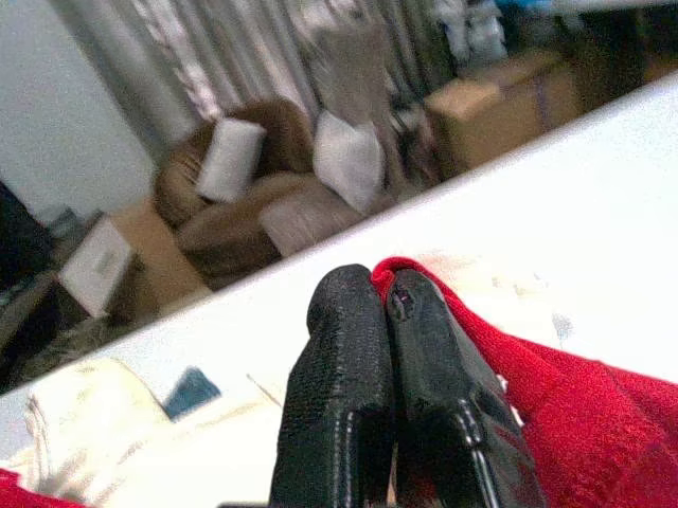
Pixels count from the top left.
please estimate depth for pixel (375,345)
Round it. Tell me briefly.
The distance between the lens and pixel (375,345) is 3 inches.
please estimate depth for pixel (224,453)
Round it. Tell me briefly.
The distance between the lens and pixel (224,453) is 13 inches.
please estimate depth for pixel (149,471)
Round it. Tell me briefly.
The distance between the lens and pixel (149,471) is 14 inches.
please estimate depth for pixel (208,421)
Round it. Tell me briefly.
The distance between the lens and pixel (208,421) is 15 inches.
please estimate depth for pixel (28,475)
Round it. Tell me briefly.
The distance between the lens and pixel (28,475) is 16 inches.
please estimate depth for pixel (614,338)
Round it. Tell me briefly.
The distance between the lens and pixel (614,338) is 13 inches.
